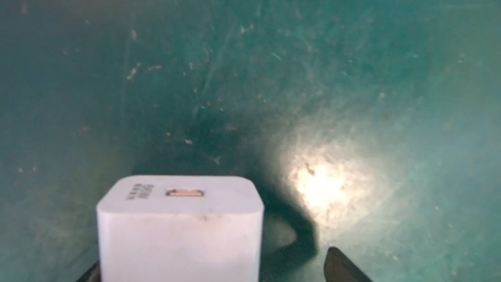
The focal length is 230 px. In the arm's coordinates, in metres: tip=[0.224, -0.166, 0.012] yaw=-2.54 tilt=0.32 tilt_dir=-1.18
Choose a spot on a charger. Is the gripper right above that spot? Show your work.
Charger: pixel (164, 258)
Where the gripper would land: (221, 245)
Offset right in the picture ≈ -0.017 m
Offset up in the picture ≈ 0.020 m (as if seen from straight overhead; perspective puts the point's pixel below the landing spot)
Picture right, in the arm's axes = (cos(yaw), sin(yaw)) = (cos(-2.54), sin(-2.54)) = (-0.824, -0.566)
Picture up, in the arm's axes = (-sin(yaw), cos(yaw)) = (0.566, -0.824)
Move = offset right × picture right + offset up × picture up = -0.017 × (-0.824, -0.566) + 0.020 × (0.566, -0.824) = (0.025, -0.007) m
Target = tip + move = (0.224, -0.166) + (0.025, -0.007) = (0.249, -0.173) m
Distance to move = √(0.025² + (-0.007)²) = 0.026 m
Lined up (within 0.02 m)? 0.026 ≥ 0.02, so no
